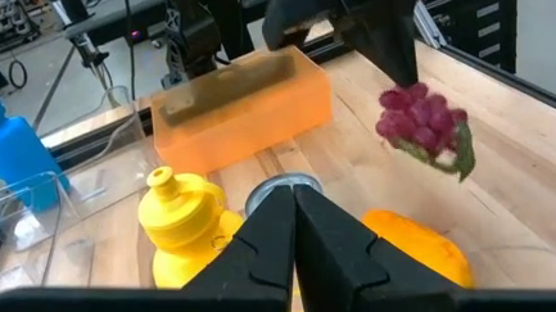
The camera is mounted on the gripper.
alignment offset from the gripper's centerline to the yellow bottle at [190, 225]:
Left 48 millimeters, down 82 millimeters.
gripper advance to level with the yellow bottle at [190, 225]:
112 millimeters.
